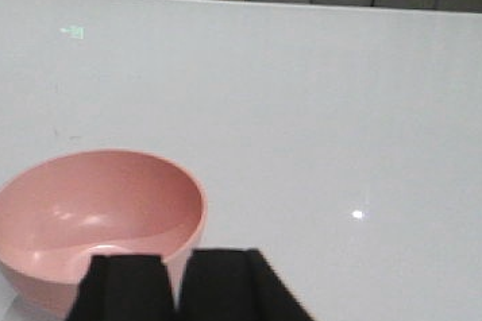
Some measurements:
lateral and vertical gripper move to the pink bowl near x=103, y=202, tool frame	0.045 m to the left / 0.144 m down
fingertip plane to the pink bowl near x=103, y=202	0.313 m
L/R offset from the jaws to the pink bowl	0.045 m to the left
